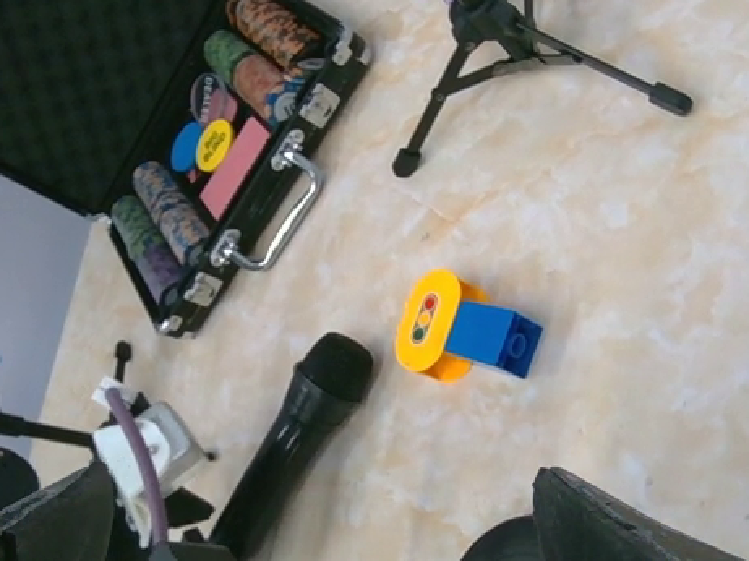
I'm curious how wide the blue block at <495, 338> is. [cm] My estimate is 3.2 centimeters.
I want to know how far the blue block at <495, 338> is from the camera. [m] Maybe 0.379 meters.
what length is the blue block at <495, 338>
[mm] around 48 millimeters
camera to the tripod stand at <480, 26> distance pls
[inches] Somewhere near 15.7 inches.
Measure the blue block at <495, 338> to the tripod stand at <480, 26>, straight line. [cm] Looks like 18.1 centimeters.
